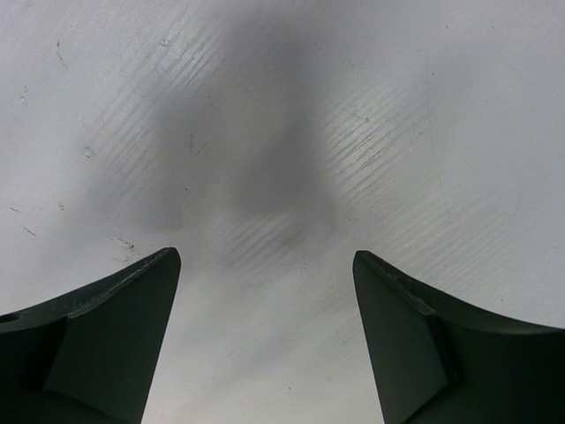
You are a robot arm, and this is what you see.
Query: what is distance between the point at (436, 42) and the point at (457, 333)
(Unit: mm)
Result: 119 mm
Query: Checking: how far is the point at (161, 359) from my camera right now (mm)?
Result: 199 mm
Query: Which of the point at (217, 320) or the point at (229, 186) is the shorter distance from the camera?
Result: the point at (229, 186)
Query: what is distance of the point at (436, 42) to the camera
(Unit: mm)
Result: 136 mm
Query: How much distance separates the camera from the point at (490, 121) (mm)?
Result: 152 mm
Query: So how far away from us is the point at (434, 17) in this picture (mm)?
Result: 132 mm
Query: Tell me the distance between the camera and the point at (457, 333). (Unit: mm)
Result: 66 mm
